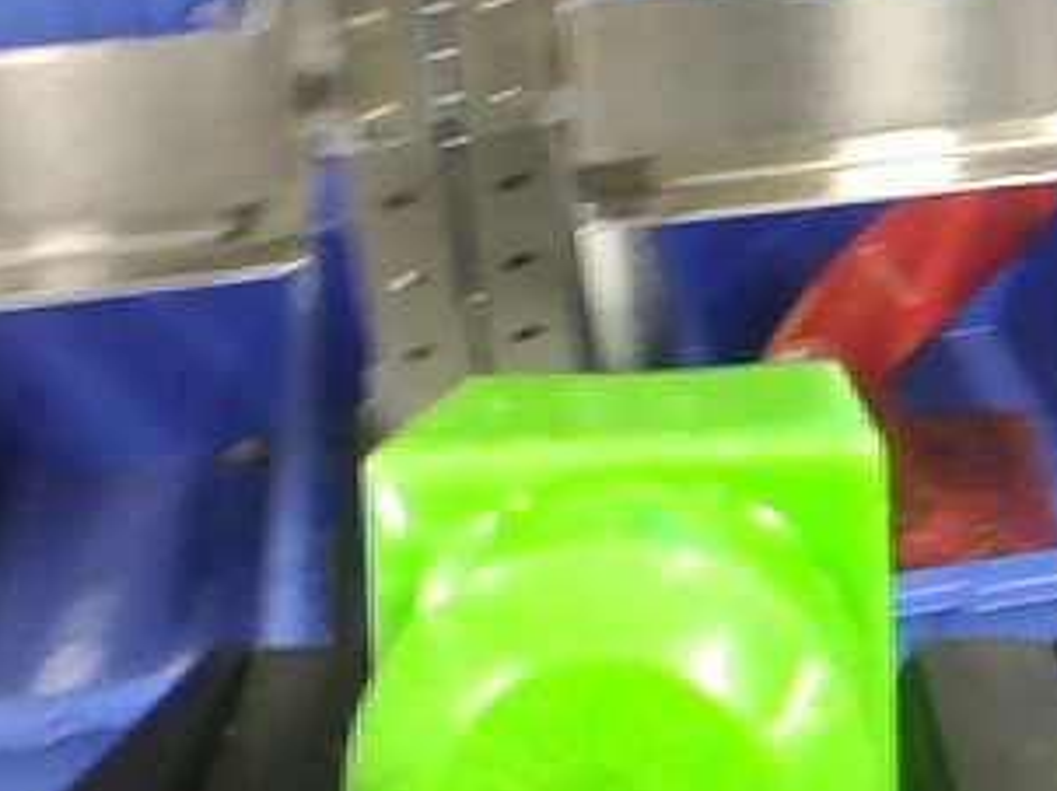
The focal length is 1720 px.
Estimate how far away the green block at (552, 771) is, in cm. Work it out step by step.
Physical span ~ 3.1 cm
Edges: (348, 771), (897, 771)
Span in the image = 897 - 348 = 549 px
Depth = focal length * physical span / span in the image = 1720 * 3.1 / 549 = 9.7 cm
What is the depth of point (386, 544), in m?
0.10
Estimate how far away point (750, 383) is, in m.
0.12
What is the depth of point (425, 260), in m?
0.76
